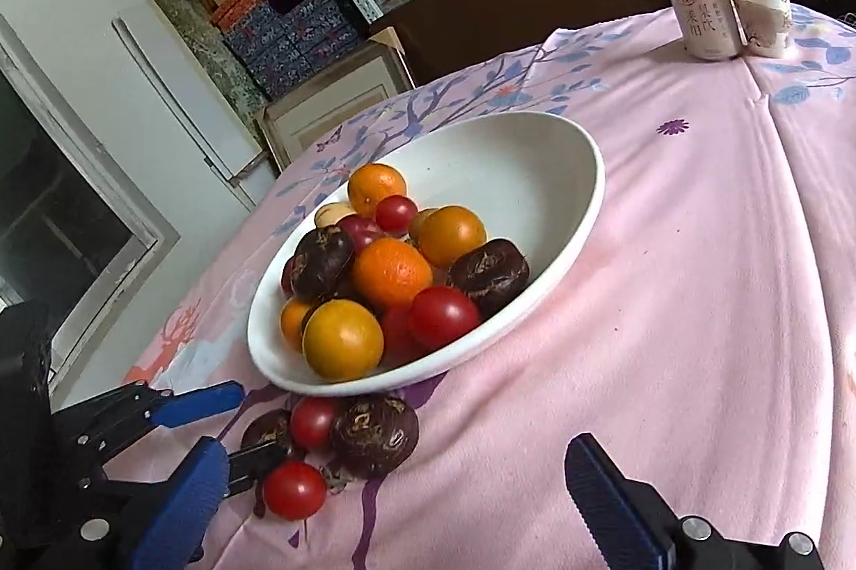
**If only the right half of the picture were blacked out, would the cloth at column 744, row 327 be mostly blacked out too?**
yes

**Nudging the cloth at column 744, row 327 so it sits further from the image's vertical centre line means moving it which way, right or left?**
right

